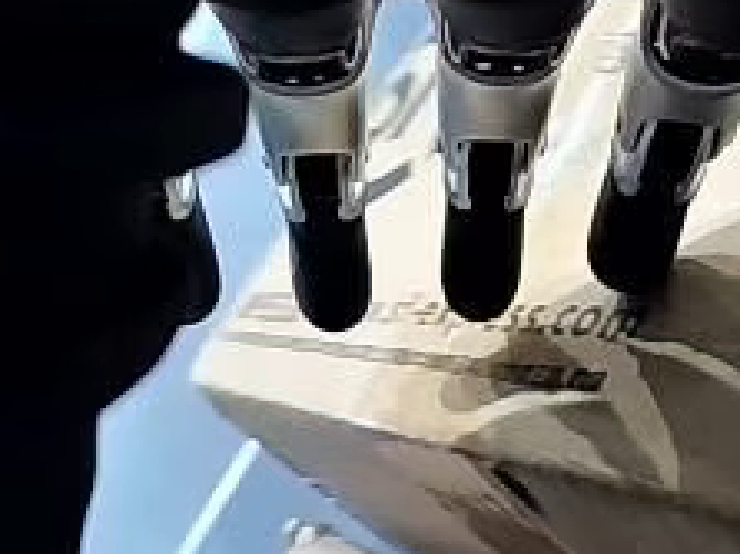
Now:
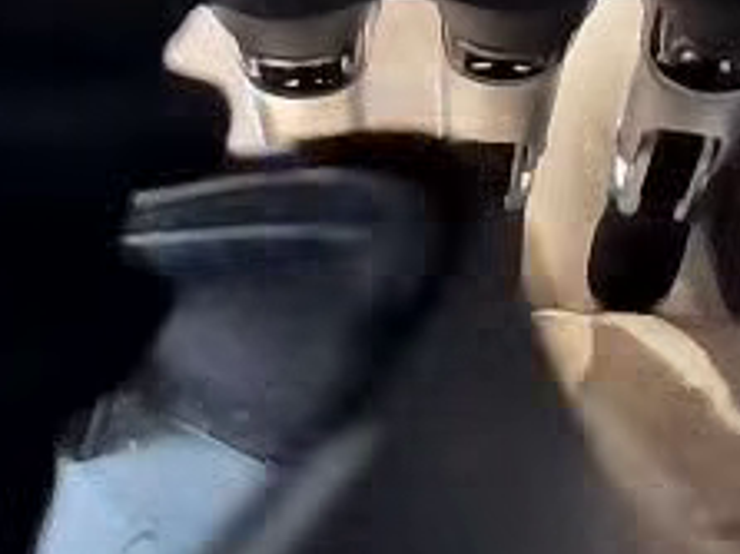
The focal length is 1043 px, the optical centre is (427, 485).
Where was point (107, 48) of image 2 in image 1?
on the gripper
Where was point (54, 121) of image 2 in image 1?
on the gripper
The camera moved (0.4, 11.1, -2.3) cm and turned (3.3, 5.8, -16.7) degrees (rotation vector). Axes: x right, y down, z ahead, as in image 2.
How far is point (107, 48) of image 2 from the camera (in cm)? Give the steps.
In image 1: it moves with the camera, so can't triangulate
Depth by eye ≈ 5.5 cm
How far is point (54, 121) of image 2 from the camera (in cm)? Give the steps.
In image 1: it moves with the camera, so can't triangulate
Depth by eye ≈ 5.5 cm
